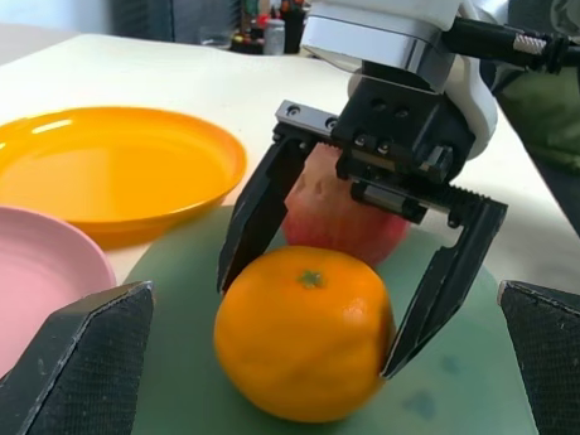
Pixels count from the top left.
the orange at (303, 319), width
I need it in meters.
Around 0.066 meters
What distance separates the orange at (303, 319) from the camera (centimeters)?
Around 18.0 centimeters
